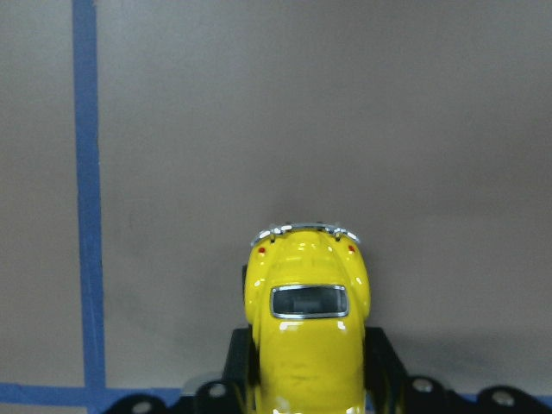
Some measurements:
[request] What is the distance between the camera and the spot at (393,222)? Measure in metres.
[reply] 0.180 m
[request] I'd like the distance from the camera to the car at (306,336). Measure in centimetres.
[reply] 12.8 cm
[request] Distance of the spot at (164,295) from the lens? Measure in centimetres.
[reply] 18.4 cm
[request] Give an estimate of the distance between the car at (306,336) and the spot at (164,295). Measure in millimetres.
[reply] 82 mm
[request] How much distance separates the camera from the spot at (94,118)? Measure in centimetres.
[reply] 17.4 cm
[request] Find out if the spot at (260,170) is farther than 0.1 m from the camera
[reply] yes
